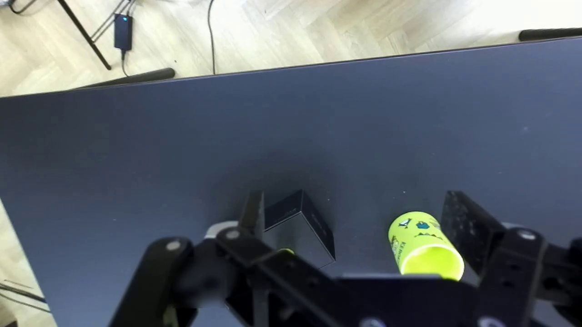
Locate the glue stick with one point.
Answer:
(286,249)

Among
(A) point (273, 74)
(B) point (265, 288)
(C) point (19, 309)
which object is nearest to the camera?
(B) point (265, 288)

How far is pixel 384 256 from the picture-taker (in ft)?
1.92

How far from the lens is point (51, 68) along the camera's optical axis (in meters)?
1.40

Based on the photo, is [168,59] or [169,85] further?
[168,59]

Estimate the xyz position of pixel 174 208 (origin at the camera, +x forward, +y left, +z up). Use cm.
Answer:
(57.5, 20.4, -7.5)

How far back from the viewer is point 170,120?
1.698 feet

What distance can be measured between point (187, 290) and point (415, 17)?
4.366 ft

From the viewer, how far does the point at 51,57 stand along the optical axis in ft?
4.54

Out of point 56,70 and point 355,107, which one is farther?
point 56,70

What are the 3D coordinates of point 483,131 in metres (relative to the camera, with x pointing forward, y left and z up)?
(0.494, -0.282, 0.050)

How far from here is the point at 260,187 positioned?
0.55 meters

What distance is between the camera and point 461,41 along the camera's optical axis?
1.23 metres

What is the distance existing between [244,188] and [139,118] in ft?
0.65

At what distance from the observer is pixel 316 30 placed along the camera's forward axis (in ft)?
4.09

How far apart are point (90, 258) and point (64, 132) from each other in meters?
0.25

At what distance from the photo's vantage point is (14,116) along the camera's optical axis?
1.746 feet

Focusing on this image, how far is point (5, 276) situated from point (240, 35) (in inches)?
71.52
